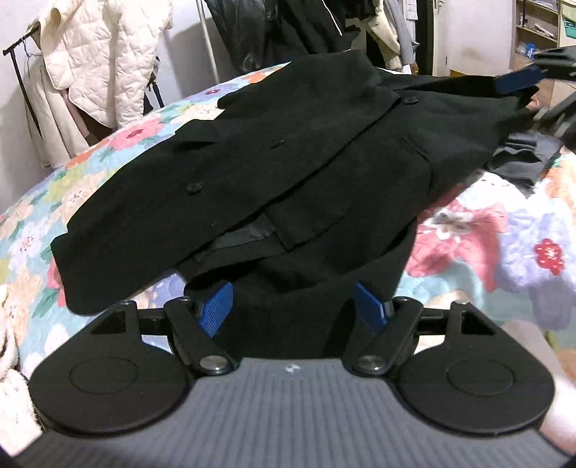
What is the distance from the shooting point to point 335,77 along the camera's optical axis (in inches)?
14.57

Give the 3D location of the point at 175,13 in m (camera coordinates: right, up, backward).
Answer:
(-0.551, 1.035, -0.889)

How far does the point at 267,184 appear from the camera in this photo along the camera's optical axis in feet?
0.874

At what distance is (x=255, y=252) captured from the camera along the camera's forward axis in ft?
0.740

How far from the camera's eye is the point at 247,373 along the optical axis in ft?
0.200

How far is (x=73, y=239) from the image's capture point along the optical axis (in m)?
0.243

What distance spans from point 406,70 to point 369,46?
290 millimetres

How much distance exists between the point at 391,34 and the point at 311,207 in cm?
151.3

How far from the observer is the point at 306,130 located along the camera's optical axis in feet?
1.021

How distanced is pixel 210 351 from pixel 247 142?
0.957 ft

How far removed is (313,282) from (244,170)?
15.1cm

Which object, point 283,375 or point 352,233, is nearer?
point 283,375

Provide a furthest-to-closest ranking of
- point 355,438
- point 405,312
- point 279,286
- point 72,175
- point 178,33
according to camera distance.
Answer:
point 178,33 → point 72,175 → point 279,286 → point 405,312 → point 355,438

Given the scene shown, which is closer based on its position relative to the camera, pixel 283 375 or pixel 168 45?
pixel 283 375

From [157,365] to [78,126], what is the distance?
102.2 centimetres

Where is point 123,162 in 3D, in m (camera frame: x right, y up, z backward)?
(-0.305, 0.122, -0.412)

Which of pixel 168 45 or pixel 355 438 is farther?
pixel 168 45

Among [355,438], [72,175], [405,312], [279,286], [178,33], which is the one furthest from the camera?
[178,33]

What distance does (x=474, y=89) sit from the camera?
1.065 ft

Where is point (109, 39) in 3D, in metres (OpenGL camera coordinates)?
(-0.586, 0.615, -0.555)

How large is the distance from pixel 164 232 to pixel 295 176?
0.142 metres

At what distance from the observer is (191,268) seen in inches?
8.67

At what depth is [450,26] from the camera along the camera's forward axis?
1.920 meters
